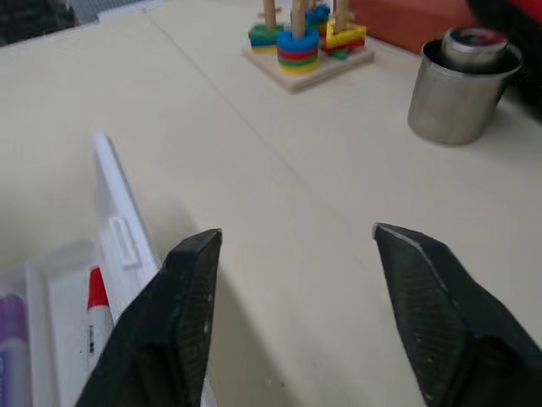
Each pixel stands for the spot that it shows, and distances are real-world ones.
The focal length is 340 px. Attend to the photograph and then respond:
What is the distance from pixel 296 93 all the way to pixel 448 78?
0.529ft

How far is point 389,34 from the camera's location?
0.434 m

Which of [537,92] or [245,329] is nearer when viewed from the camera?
[245,329]

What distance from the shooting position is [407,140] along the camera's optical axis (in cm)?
32.3

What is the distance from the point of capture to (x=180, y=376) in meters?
0.063

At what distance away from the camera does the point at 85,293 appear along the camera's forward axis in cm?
22.7

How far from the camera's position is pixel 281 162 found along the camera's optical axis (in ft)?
1.016

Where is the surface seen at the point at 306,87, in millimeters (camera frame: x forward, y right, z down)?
(391, 47, -136)

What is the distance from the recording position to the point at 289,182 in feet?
0.958

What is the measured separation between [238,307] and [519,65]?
29.2 cm

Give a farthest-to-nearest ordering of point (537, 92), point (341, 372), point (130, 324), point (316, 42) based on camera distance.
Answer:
point (316, 42) → point (537, 92) → point (341, 372) → point (130, 324)

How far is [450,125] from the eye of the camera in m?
0.300

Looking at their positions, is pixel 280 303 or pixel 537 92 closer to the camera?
pixel 280 303

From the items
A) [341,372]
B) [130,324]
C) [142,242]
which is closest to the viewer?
[130,324]

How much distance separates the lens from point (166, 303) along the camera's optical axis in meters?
0.066

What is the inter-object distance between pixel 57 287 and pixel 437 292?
249 millimetres

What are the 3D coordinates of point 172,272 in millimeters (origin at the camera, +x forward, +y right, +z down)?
(74, -21, 15)

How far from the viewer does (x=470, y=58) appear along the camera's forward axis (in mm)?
274

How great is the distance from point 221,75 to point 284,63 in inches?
3.31

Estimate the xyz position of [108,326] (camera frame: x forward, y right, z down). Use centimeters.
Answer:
(20.3, -9.7, 7.6)

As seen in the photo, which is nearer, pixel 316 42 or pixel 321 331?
pixel 321 331

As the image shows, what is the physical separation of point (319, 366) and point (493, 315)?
150 millimetres

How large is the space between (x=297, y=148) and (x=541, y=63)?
0.713 ft
